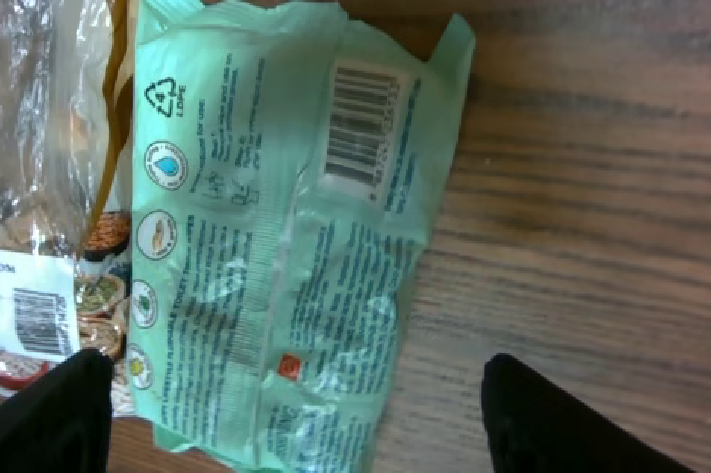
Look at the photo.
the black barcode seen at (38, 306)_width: 1.5 cm
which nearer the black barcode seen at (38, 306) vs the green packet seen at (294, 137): the green packet
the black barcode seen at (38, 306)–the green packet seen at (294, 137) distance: 9.0 cm
